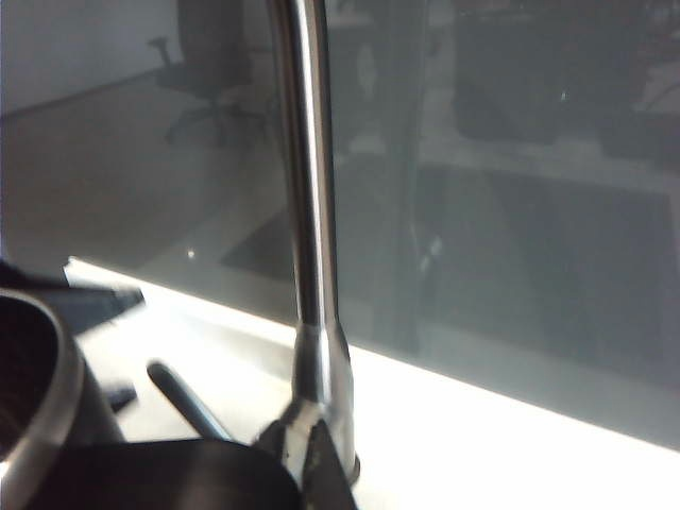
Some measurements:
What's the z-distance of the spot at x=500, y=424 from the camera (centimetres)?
About 34.1cm from the camera.
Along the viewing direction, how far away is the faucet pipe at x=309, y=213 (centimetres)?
The faucet pipe at x=309, y=213 sits about 24.3cm away.
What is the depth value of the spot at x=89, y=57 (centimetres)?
Close to 36.3cm.
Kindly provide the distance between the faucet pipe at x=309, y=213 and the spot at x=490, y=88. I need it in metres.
Looks like 0.114m.
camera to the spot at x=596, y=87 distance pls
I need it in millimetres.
Close to 230mm.
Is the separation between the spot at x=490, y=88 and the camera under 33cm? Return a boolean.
True
